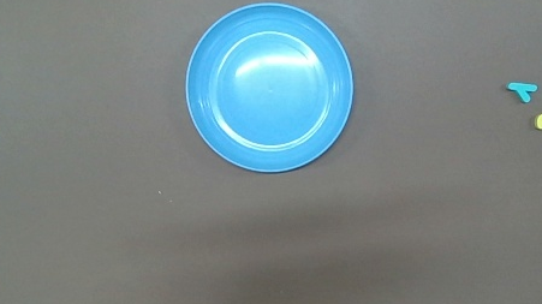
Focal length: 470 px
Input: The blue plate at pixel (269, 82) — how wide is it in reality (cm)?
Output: My estimate is 19.6 cm.
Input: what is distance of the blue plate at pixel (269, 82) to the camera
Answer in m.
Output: Estimated at 0.565 m.
